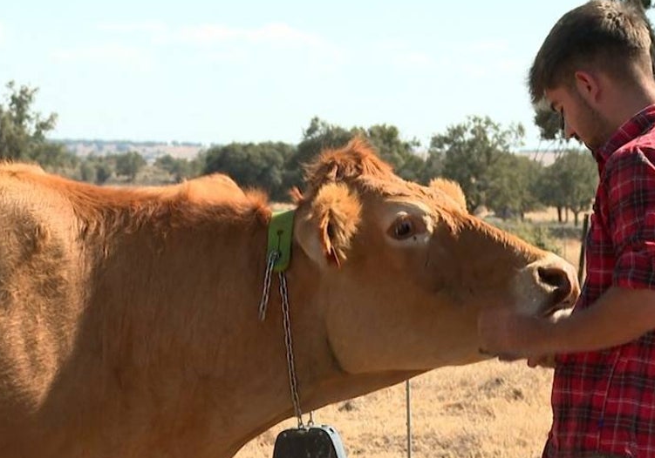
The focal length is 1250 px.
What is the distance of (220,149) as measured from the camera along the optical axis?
61.6 meters

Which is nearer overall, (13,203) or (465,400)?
(13,203)

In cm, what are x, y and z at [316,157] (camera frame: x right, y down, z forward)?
(-4, -27, 478)

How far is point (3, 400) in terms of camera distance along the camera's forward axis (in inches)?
161

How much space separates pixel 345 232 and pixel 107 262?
0.90 meters

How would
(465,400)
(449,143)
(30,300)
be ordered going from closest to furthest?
(30,300), (465,400), (449,143)

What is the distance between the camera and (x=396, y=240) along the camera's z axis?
175 inches

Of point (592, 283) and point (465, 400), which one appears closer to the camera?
point (592, 283)

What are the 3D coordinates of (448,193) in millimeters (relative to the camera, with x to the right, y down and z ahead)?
(454, -132, 4714)

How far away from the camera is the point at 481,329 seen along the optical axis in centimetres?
394

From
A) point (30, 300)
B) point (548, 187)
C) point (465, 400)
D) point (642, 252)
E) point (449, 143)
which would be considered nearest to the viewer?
point (642, 252)

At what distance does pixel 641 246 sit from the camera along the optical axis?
3.24 metres

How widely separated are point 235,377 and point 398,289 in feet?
2.27

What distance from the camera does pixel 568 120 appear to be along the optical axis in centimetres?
373

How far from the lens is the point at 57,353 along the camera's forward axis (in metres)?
4.28

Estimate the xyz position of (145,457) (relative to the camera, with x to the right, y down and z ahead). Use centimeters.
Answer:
(-66, 83, 448)

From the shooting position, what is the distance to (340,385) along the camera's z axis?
15.3 ft

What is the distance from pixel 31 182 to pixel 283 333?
3.63 feet

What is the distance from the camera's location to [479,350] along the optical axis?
174 inches

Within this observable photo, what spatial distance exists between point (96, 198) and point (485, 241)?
151 centimetres

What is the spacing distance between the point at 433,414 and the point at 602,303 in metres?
8.91

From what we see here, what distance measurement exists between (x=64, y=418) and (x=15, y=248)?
62 cm

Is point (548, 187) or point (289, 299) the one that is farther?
point (548, 187)
